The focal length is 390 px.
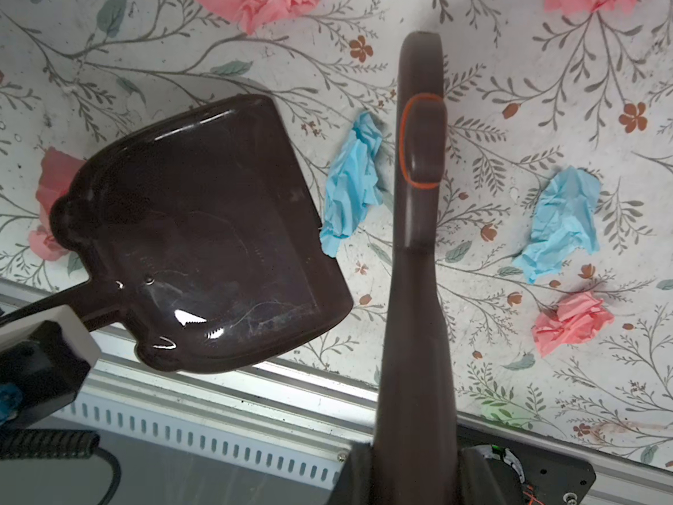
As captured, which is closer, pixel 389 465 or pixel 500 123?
pixel 389 465

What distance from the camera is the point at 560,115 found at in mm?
226

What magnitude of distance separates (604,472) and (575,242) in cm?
24.5

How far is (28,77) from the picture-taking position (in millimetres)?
306

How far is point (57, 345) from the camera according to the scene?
19.7 centimetres

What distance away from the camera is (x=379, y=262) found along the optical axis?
0.294 meters

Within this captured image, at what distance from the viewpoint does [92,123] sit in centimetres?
30.7

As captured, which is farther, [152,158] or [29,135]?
[29,135]

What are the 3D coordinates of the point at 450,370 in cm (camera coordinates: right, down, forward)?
(3.0, 2.8, 9.5)

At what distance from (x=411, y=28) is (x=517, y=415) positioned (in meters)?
0.302

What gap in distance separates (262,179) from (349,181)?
0.058 metres

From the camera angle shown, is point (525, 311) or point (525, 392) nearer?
point (525, 311)

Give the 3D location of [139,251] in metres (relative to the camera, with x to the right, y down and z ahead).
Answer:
(-0.122, -0.001, 0.279)

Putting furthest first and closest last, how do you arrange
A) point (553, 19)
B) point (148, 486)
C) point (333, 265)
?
point (148, 486), point (333, 265), point (553, 19)

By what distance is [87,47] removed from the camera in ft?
0.944

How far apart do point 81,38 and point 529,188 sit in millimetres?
308

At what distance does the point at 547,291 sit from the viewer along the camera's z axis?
0.271 metres

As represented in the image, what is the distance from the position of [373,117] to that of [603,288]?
0.685 ft

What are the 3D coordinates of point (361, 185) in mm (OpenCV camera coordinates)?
(19, -42, 260)

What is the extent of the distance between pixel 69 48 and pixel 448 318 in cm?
31.1

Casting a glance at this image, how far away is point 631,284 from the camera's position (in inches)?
9.93

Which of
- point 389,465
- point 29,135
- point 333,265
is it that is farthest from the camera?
point 29,135

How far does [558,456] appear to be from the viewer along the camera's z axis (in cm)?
32.1
